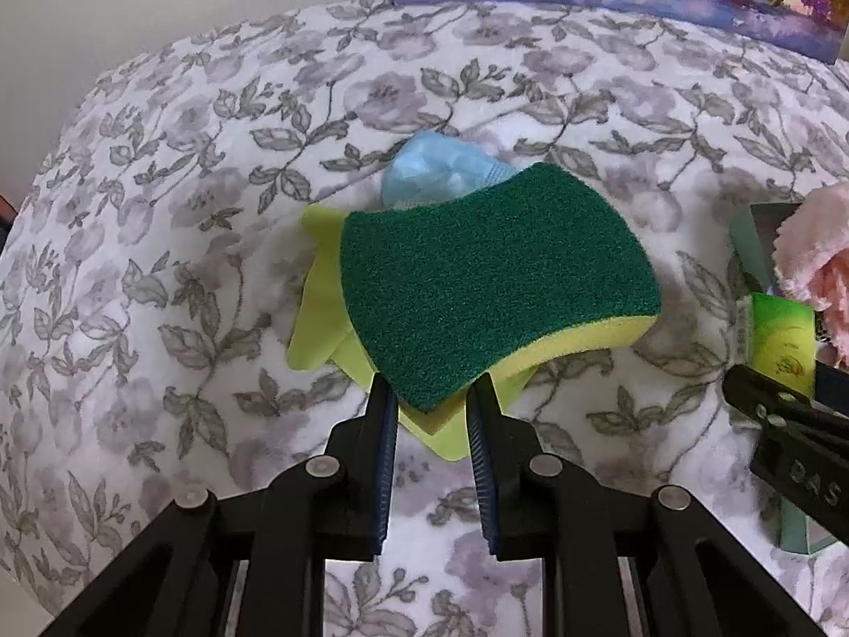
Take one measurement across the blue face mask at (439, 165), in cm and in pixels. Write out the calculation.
Actual size: about 7.2 cm
Endpoints: (382, 175), (493, 156)
Size in the image = sqrt((493 - 382)^2 + (175 - 156)^2) = 113 px
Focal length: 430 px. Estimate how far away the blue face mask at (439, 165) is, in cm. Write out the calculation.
Depth = focal length * actual size / size in the image = 430 * 7.2 / 113 = 27.4 cm
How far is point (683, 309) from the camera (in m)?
0.23
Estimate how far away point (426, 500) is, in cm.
20.5
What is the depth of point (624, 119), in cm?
29.8
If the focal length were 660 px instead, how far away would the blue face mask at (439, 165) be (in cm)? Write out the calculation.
Depth = focal length * actual size / size in the image = 660 * 7.2 / 113 = 42.1 cm
